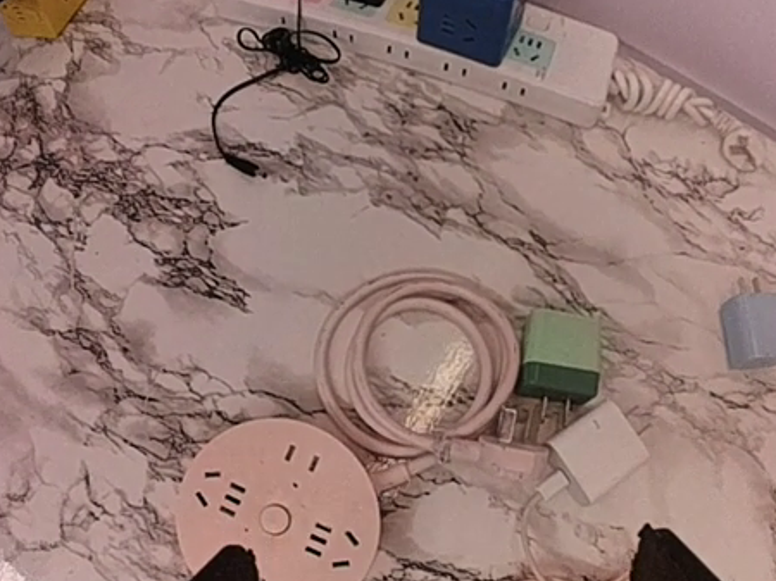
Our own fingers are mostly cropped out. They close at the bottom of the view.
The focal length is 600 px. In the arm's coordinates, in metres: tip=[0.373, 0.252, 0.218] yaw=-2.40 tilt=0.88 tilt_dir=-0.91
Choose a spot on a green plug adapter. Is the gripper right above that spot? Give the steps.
Green plug adapter: at (561, 347)
Where the gripper would land: (397, 545)
Gap right in the image ~ 0.086 m
Gap up in the image ~ 0.100 m
Image right, in the arm's axes = (cos(yaw), sin(yaw)) = (cos(-2.40), sin(-2.40)) = (-0.737, -0.675)
Image up, in the arm's axes = (-sin(yaw), cos(yaw)) = (0.675, -0.737)
Move = gap right * image right + gap up * image up = 0.086 * (-0.737, -0.675) + 0.100 * (0.675, -0.737) = (0.004, -0.132) m
New position = tip + move = (0.373, 0.252) + (0.004, -0.132) = (0.377, 0.120) m
Distance to move = sqrt(0.004**2 + (-0.132)**2) = 0.132 m
Lined up (within 0.02 m)? 0.132 >= 0.02, so no
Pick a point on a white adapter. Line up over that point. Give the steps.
White adapter: at (600, 450)
Where the gripper would land: (397, 545)
Gap right in the image ~ 0.103 m
Gap up in the image ~ 0.044 m
Image right, in the arm's axes = (cos(yaw), sin(yaw)) = (cos(-2.40), sin(-2.40)) = (-0.737, -0.675)
Image up, in the arm's axes = (-sin(yaw), cos(yaw)) = (0.675, -0.737)
Move = gap right * image right + gap up * image up = 0.103 * (-0.737, -0.675) + 0.044 * (0.675, -0.737) = (-0.046, -0.102) m
New position = tip + move = (0.373, 0.252) + (-0.046, -0.102) = (0.327, 0.150) m
Distance to move = sqrt((-0.046)**2 + (-0.102)**2) = 0.112 m
Lined up before the move (within 0.02 m)? 0.112 >= 0.02, so no
